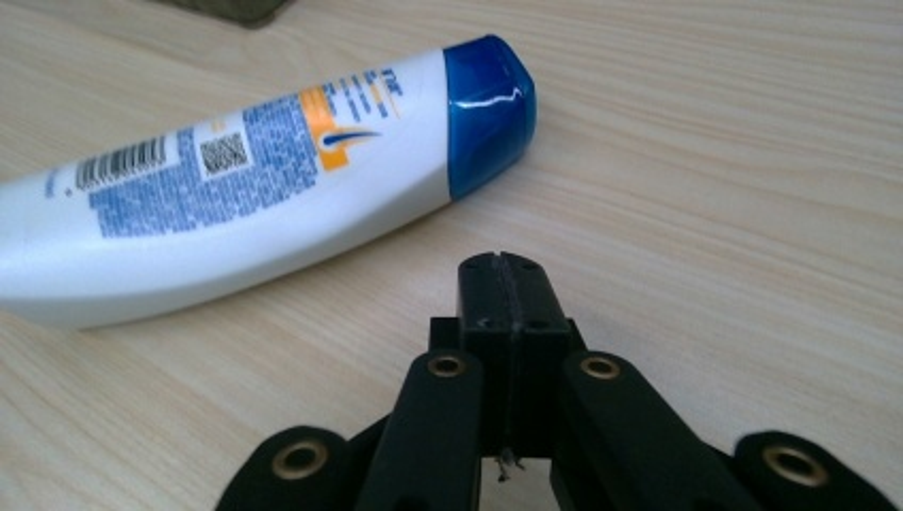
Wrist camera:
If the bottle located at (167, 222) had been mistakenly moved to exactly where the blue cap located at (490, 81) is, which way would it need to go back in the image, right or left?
left
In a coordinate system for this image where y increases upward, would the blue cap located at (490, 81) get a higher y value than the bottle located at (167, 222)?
yes
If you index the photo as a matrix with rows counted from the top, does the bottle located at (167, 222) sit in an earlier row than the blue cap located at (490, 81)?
no
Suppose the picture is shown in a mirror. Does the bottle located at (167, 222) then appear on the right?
yes
